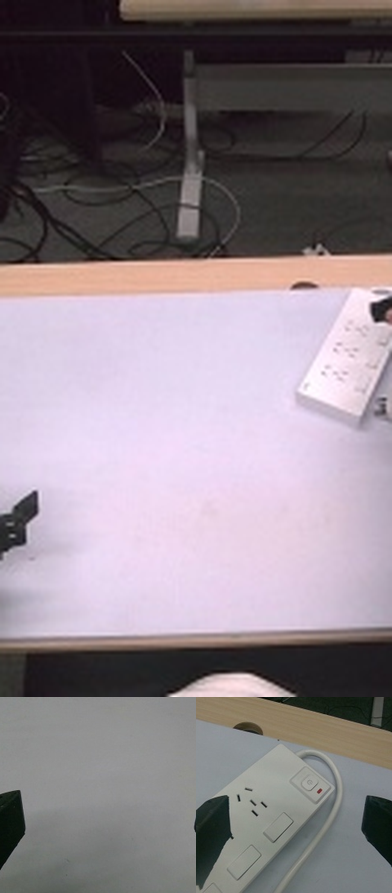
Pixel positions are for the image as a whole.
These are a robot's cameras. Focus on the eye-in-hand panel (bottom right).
Q1. From this vantage point, how far off is the power strip at pixel 270,823?
A1. 171 mm.

Q2. From this vantage point, how far off is the surface at 266,768?
A2. 195 mm.

Q3. From this vantage point, how far off is the surface at 362,871?
A3. 192 mm.

Q4. From this vantage point, how far off is the surface at 304,806?
A4. 182 mm.

Q5. From this vantage point, how far off is the surface at 391,713?
A5. 1190 mm.

